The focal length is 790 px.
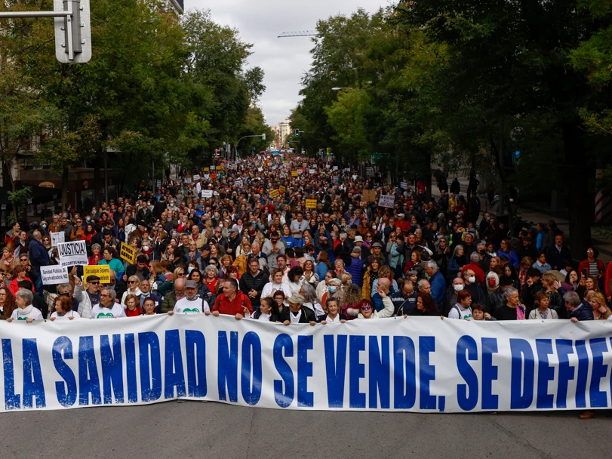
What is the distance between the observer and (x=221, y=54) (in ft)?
208

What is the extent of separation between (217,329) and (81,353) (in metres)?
1.56

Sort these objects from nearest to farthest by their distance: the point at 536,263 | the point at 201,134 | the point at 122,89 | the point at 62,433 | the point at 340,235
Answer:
the point at 62,433 < the point at 536,263 < the point at 340,235 < the point at 122,89 < the point at 201,134

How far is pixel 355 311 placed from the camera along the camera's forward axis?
31.9 feet

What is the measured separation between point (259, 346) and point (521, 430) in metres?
2.97

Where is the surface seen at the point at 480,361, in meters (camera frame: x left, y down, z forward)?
(-1.91, 1.45, 8.65)

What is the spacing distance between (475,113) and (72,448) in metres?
13.4

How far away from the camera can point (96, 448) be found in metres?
7.74

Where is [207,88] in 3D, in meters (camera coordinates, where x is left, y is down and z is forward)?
(5.78, -8.24, 46.62)

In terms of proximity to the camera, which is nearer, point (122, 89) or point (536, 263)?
point (536, 263)

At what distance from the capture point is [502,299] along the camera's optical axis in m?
10.8

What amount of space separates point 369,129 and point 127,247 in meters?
27.1

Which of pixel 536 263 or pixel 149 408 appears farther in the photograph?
pixel 536 263

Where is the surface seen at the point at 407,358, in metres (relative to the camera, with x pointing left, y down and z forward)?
(-1.12, 1.43, 8.74)

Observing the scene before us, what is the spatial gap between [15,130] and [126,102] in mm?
8316

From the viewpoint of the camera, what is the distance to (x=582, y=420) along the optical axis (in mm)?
8578

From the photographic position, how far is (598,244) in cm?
2475

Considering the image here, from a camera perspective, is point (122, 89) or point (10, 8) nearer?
point (10, 8)

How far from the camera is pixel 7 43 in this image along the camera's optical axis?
2303 cm

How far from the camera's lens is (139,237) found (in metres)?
17.3

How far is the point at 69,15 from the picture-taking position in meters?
9.82

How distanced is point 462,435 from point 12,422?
480cm

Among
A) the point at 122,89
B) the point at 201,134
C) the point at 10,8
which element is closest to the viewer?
the point at 10,8
